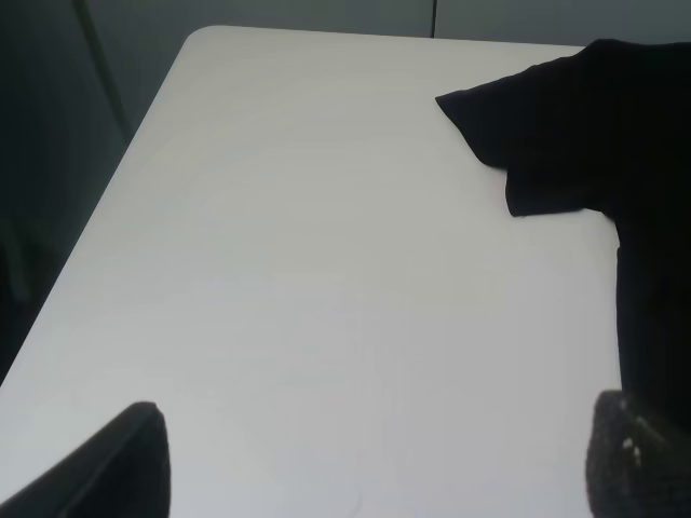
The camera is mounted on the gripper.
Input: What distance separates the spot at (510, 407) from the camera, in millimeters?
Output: roughly 408 mm
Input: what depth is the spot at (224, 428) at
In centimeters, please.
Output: roughly 39.7 cm
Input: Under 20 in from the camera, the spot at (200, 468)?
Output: yep
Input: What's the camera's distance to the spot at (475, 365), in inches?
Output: roughly 16.8 in
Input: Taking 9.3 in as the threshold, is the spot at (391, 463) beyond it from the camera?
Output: yep
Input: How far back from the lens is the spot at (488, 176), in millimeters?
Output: roughly 545 mm
